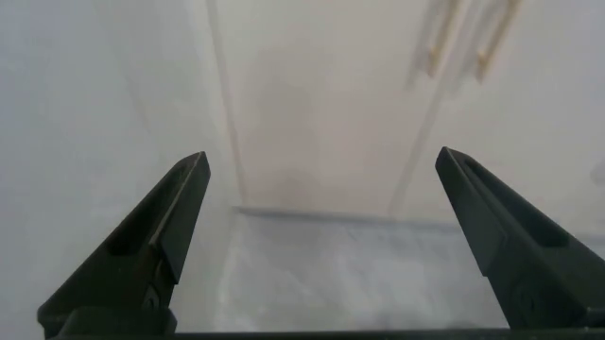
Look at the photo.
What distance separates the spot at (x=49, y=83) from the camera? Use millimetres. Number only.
238

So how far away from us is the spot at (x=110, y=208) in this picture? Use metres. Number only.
0.322

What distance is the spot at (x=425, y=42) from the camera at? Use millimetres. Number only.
482

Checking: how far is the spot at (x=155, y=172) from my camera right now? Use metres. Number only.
0.402

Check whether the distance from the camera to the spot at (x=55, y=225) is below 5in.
No

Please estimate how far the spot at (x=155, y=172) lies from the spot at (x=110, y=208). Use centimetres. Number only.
9.0

